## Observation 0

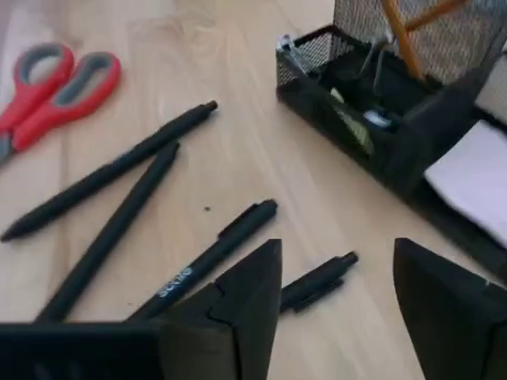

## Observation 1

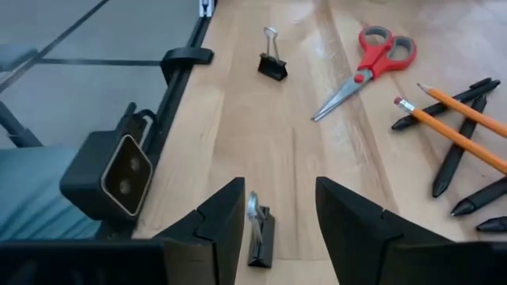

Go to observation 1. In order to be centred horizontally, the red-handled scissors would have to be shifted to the left.
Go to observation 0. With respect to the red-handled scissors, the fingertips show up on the right side of the frame.
